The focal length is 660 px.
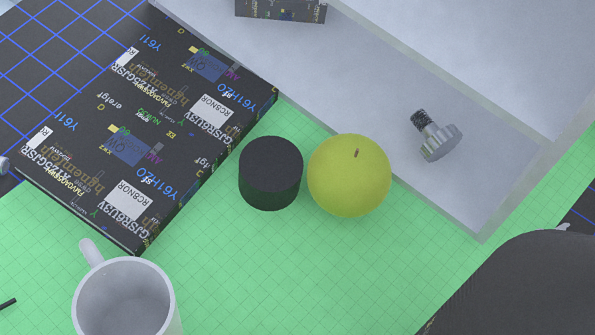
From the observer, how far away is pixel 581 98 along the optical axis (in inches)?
17.45

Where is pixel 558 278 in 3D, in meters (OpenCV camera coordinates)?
(0.102, 0.044, 0.257)

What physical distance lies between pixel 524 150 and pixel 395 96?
12.8 centimetres

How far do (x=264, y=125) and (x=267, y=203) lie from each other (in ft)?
0.287

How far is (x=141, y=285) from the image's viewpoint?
1.587 ft

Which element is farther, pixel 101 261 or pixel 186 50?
pixel 186 50

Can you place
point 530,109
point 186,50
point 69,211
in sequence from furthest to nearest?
point 186,50, point 69,211, point 530,109

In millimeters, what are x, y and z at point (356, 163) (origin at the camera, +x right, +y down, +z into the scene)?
(46, -3, 514)

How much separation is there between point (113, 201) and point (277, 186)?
5.22 inches

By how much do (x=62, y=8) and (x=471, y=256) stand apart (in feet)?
1.479

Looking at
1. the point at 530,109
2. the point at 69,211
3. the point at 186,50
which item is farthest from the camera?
the point at 186,50

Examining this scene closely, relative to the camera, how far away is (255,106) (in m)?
0.588

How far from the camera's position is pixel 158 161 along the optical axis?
553 mm

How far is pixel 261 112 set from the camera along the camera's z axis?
0.593 meters

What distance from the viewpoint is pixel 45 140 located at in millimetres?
552

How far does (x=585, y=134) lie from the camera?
627 mm

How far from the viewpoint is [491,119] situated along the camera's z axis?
0.614 m

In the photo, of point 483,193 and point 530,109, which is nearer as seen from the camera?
point 530,109

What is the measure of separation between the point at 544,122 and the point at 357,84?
0.221 m

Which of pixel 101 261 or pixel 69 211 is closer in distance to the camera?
pixel 101 261

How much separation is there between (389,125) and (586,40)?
7.36 inches

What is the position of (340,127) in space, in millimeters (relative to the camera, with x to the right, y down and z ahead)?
(39, -36, 594)

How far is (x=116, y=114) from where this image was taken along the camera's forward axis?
571 millimetres
